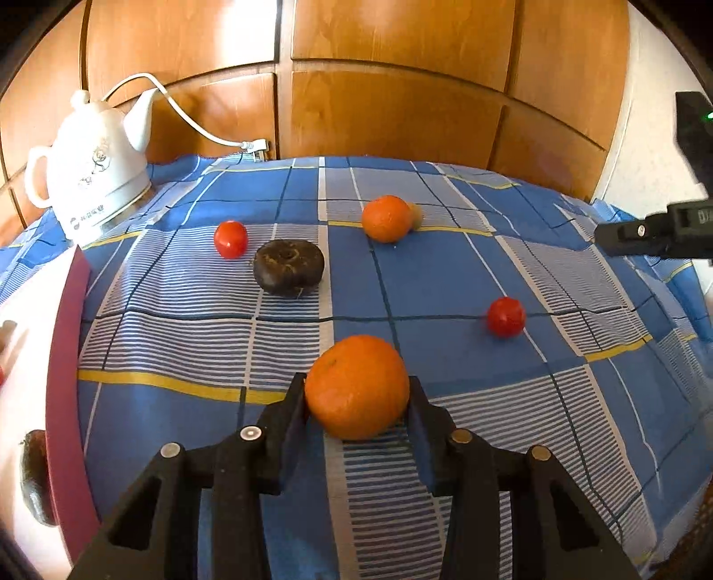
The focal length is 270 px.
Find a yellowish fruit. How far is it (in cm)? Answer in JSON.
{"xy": [416, 215], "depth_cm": 22.4}
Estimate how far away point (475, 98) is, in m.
0.330
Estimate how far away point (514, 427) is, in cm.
11.2
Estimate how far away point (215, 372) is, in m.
0.120
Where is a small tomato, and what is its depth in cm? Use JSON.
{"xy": [230, 238], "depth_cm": 17.1}
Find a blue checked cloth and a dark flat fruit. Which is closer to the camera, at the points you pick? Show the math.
Blue checked cloth: at (490, 401), depth ≈ 12.3 cm
Dark flat fruit: at (288, 267), depth ≈ 14.5 cm
Depths: 12.3 < 14.5
Answer: blue checked cloth
